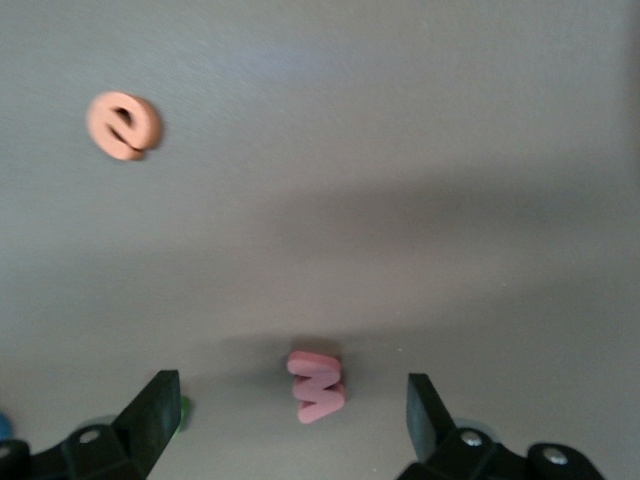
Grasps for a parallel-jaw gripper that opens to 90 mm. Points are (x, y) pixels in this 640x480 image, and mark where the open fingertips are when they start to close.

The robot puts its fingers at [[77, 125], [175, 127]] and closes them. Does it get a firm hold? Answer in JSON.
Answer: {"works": true}

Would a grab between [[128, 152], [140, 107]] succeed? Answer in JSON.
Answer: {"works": false, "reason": "too_narrow"}

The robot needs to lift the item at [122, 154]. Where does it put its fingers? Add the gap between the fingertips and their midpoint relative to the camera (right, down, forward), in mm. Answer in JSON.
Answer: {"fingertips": [[126, 65], [127, 184]], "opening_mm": 49, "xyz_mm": [-84, -49, 164]}

